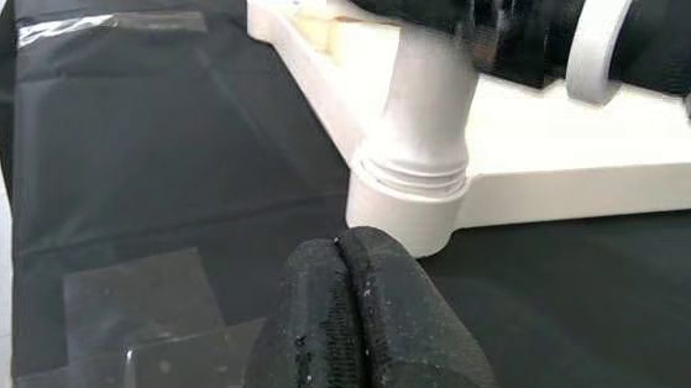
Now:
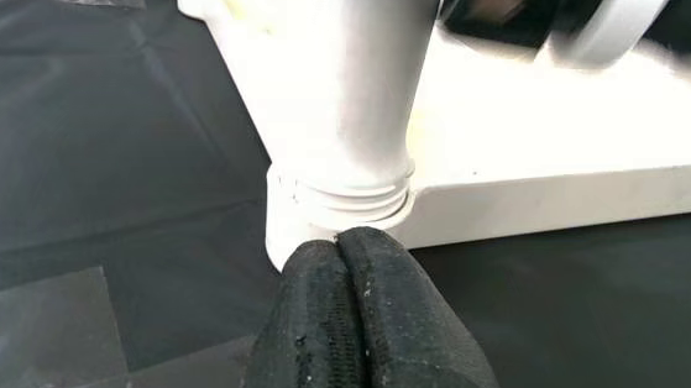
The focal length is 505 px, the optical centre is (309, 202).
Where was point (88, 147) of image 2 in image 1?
[172, 153]
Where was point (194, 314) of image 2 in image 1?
[274, 284]
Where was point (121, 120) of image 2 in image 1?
[197, 131]
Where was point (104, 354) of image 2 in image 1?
[205, 312]
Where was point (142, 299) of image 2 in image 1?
[231, 272]
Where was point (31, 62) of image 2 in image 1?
[117, 83]
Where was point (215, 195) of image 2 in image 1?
[282, 192]
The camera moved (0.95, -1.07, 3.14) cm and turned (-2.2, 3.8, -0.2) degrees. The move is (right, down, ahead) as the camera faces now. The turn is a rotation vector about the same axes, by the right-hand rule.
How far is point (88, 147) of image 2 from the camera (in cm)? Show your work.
In image 1: (172, 153)
Lens distortion: small
Without the rotation = (172, 153) rotated by (2.2, -3.8, 0.2) degrees = (135, 132)
Shift in x = 135 − 88 = 47 px
Pixels from centre = 135 − 309 = -174 px
Depth = (focal length × move right − pixels from centre × move ahead) / shift = (505 × 0.95 − (-174) × 3.14) / 47 = (479.75 − (-546.36)) / 47 = 1026.11 / 47 = 21.8 cm
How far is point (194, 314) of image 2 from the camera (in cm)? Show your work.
In image 1: (274, 284)
Lens distortion: small
Without the rotation = (274, 284) rotated by (2.2, -3.8, 0.2) degrees = (240, 265)
Shift in y = 265 − 314 = -49 px
Pixels from centre = 265 − 202 = 63 px
Depth = (focal length × move down − pixels from centre × move ahead) / shift = (505 × (-1.07) − 63 × 3.14) / (-49) = (-540.35 − 197.82) / (-49) = -738.17 / (-49) = 15.1 cm
